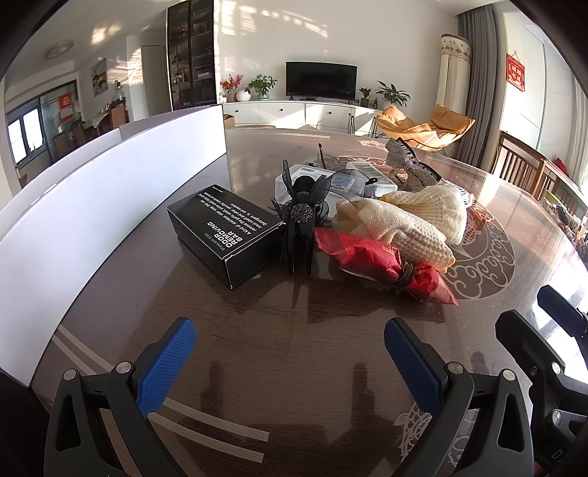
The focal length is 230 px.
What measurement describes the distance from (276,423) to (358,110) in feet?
9.485

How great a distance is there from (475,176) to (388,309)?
1.753 ft

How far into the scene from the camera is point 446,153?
2.063 m

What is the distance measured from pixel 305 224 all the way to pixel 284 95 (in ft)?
9.959

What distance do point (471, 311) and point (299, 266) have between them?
0.517ft

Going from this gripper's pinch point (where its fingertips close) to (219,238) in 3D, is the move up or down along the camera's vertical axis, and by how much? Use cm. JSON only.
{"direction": "up", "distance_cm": 4.6}

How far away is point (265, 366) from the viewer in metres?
0.122

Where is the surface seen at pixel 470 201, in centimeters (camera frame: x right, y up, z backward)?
(27.9, 8.2, -25.6)

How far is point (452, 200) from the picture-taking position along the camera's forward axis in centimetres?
17.3

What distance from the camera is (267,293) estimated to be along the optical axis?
162mm

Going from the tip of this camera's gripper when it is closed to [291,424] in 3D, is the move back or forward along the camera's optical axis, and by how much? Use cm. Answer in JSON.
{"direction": "back", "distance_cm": 3.4}

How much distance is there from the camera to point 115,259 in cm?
18.6

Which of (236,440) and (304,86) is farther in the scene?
(304,86)

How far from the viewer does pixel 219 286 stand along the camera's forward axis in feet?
0.543

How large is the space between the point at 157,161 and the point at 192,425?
10.85 inches

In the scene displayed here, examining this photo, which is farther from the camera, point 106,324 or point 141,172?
point 141,172

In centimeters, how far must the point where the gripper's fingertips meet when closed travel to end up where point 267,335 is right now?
2.2

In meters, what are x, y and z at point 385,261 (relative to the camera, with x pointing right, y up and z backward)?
(0.063, -0.005, -0.137)

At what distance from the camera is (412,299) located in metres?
0.155

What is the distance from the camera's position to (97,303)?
0.475 feet

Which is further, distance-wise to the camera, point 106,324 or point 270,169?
point 270,169

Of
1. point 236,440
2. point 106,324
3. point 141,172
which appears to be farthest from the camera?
point 141,172

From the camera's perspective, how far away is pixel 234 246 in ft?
0.479

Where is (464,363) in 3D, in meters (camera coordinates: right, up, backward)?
(0.126, -0.078, -0.111)

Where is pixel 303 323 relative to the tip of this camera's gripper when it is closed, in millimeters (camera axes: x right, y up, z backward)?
(10, -10, -14)

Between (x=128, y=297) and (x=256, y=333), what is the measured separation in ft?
0.381

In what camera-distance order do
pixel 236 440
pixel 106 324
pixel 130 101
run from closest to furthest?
pixel 236 440 → pixel 106 324 → pixel 130 101
